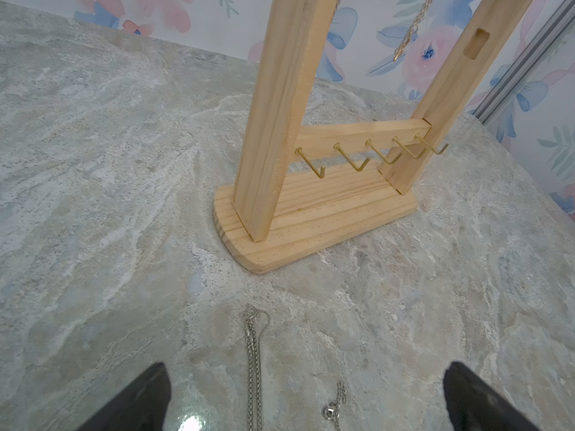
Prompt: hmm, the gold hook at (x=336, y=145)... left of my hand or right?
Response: right

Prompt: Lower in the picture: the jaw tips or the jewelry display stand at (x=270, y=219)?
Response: the jaw tips

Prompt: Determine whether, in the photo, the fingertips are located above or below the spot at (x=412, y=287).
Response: below

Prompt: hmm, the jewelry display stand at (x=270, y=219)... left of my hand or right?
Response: left

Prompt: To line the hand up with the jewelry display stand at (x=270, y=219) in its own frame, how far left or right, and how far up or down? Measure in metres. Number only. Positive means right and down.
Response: (-0.031, 0.021)

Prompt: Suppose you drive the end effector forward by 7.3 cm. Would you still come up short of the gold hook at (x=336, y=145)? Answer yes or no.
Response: yes

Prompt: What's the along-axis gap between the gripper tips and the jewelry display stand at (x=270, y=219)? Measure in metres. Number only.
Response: 0.139

